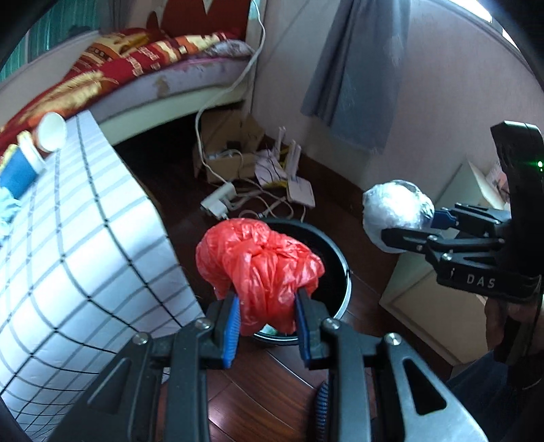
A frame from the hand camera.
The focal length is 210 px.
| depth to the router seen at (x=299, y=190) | 77.4 centimeters |
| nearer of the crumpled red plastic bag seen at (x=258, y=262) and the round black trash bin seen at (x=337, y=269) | the crumpled red plastic bag |
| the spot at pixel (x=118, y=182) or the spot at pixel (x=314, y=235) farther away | the spot at pixel (x=314, y=235) |
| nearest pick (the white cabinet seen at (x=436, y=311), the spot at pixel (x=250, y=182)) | the white cabinet seen at (x=436, y=311) |
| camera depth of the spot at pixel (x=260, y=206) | 75.2 centimeters |
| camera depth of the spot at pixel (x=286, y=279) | 10.7 centimeters |
